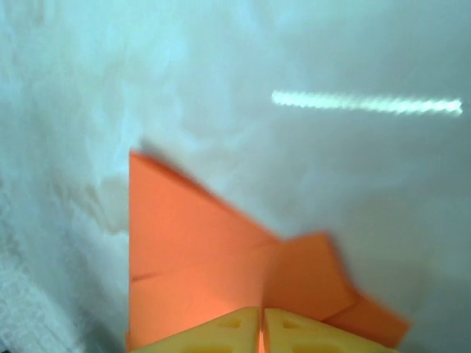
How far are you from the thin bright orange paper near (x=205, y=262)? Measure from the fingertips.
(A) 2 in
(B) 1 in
B
